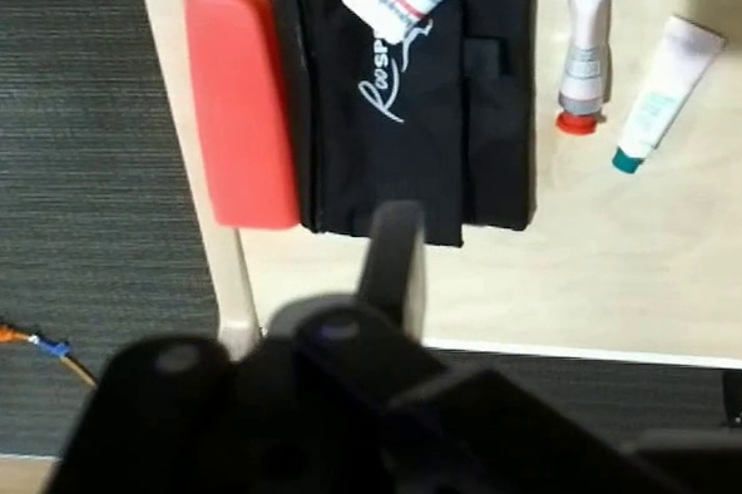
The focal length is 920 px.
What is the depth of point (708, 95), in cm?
37.8
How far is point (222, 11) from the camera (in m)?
0.369
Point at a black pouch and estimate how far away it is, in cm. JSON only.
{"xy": [400, 161], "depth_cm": 39.2}
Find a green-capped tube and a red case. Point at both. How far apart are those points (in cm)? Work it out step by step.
Green-capped tube: at (669, 89), depth: about 37.2 cm
Red case: at (243, 109), depth: about 38.9 cm
Difference across the image: about 17.7 cm
Depth difference = 38.9 - 37.2 = 1.7 cm
Straight-line distance = sqrt(difference across the image^2 + depth difference^2) = sqrt(17.7^2 + 1.7^2) = 17.8 cm
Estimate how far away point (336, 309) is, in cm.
11.7
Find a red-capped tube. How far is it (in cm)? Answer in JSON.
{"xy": [592, 29], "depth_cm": 35.6}
